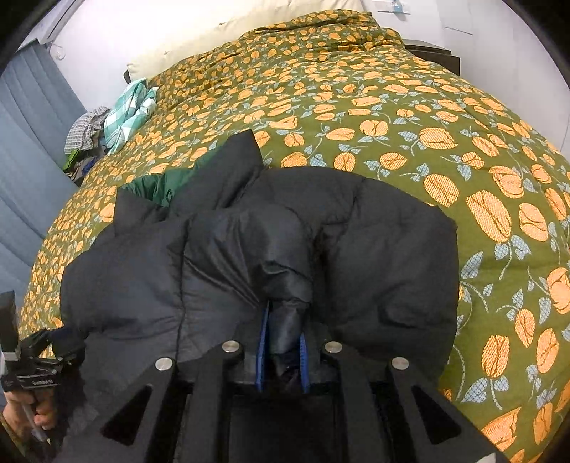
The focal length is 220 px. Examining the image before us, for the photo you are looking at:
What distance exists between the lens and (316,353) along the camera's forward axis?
73 mm

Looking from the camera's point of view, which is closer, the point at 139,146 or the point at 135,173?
the point at 135,173

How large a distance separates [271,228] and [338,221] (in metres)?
0.054

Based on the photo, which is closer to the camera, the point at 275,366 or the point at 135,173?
the point at 275,366

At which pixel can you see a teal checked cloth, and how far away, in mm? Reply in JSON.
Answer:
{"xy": [128, 110], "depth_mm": 885}

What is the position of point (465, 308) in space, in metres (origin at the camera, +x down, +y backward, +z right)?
(0.044, -0.108, 0.129)

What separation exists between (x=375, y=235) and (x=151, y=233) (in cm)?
18.3

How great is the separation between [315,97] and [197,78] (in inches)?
34.71

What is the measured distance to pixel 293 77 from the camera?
0.487m

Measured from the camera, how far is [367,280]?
11.6 cm

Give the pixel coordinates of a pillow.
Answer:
(220,36)

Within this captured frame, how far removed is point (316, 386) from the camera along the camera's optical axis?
60 millimetres

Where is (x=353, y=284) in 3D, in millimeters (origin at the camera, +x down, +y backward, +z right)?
(22, -119, 41)

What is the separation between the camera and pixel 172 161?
38.4 cm

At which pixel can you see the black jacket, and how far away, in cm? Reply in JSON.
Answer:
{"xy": [285, 299], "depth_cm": 10.2}

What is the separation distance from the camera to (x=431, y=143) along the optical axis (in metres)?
0.183

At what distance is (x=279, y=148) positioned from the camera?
26.4cm

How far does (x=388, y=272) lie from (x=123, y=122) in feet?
4.880

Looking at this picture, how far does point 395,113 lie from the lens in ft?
0.765

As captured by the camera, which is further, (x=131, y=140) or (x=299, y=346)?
(x=131, y=140)
